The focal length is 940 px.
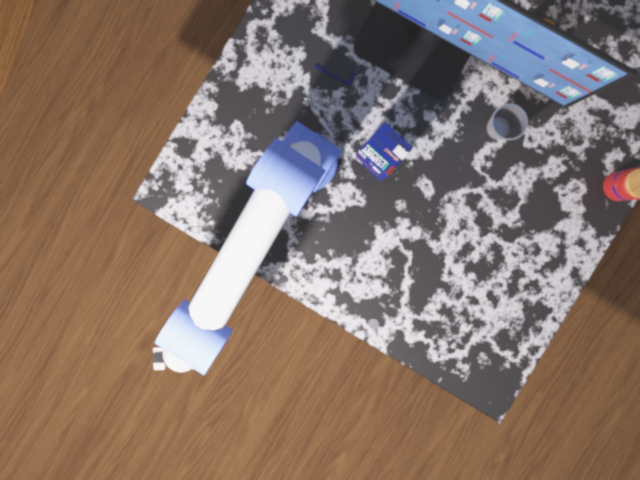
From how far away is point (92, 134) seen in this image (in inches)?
103.30

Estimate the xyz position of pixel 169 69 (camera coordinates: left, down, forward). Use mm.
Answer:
(421, -477, 2621)

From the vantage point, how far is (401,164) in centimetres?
190.6

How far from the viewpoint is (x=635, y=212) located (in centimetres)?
262.7

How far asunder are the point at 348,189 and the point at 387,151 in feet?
0.77

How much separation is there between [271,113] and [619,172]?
69.9cm

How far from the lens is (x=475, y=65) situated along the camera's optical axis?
190.3 cm

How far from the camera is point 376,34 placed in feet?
6.21

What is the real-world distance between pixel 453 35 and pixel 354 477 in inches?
55.46

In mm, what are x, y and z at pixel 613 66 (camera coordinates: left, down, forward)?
(-436, -258, 1393)

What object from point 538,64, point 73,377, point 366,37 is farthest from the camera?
point 73,377

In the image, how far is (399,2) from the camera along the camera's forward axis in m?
1.68

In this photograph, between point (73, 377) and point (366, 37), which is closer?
point (366, 37)

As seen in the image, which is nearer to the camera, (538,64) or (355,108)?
(538,64)

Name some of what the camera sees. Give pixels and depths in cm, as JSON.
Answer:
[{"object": "monitor", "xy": [487, 40], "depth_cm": 161.3}, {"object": "cup", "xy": [507, 123], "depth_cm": 190.0}]

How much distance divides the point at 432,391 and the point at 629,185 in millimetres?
1056

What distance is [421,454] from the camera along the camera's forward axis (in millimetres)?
2637

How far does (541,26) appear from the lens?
54.84 inches
